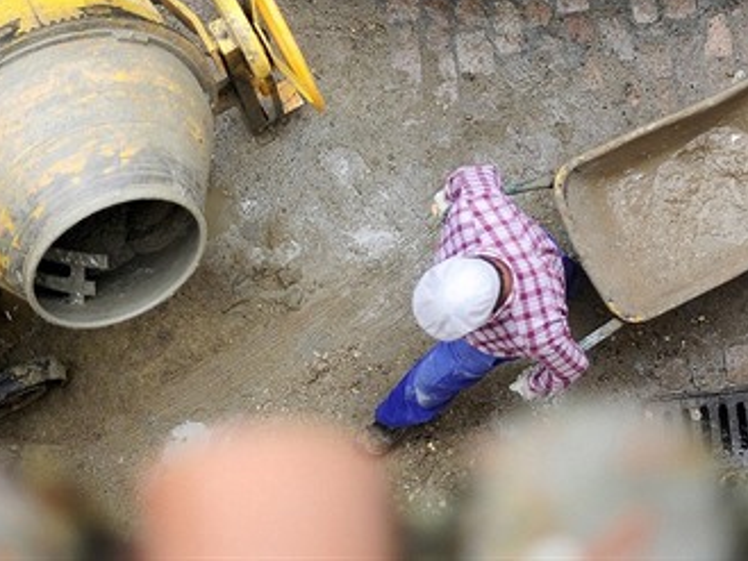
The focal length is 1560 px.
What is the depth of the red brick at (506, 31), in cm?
742.2
